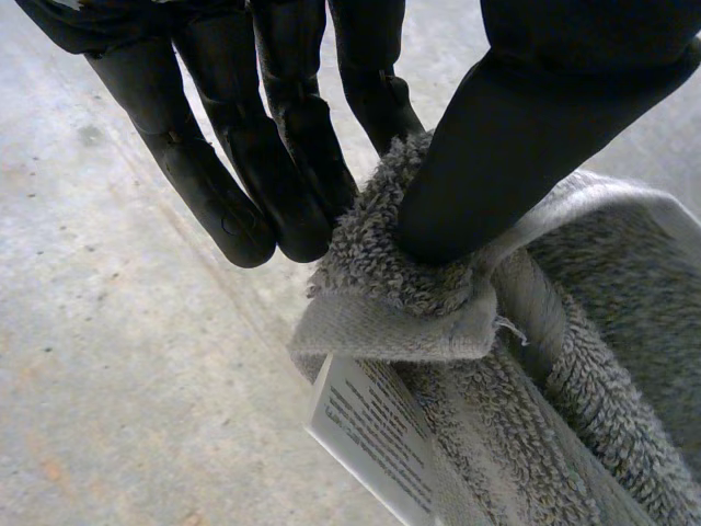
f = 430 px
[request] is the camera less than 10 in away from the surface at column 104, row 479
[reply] No
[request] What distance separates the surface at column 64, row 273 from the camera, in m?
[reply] Approx. 0.68 m
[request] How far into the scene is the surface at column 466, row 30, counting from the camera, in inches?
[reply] Approx. 42 in
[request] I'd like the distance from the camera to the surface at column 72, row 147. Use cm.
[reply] Approx. 76 cm
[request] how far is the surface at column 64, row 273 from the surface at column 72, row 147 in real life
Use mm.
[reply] Approx. 239 mm
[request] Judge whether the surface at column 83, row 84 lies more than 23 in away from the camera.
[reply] Yes
